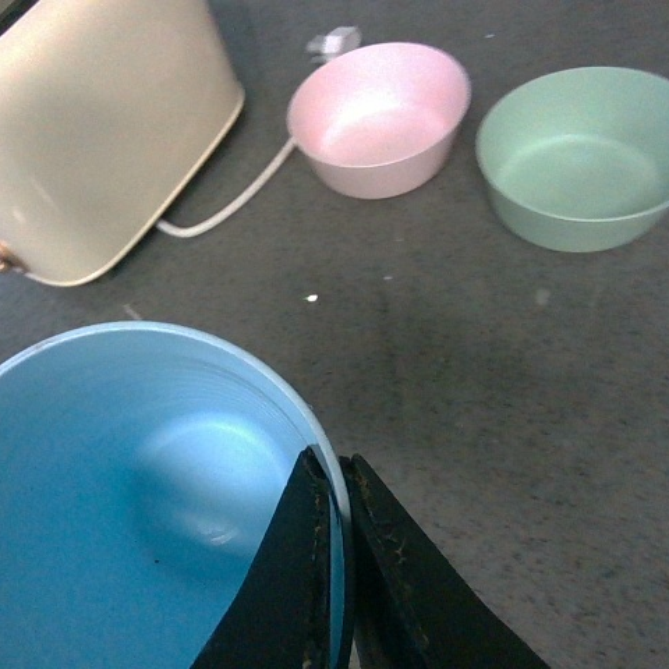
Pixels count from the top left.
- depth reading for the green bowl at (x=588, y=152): 350 millimetres
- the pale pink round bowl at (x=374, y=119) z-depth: 410 millimetres
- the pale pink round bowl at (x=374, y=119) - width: 115 millimetres
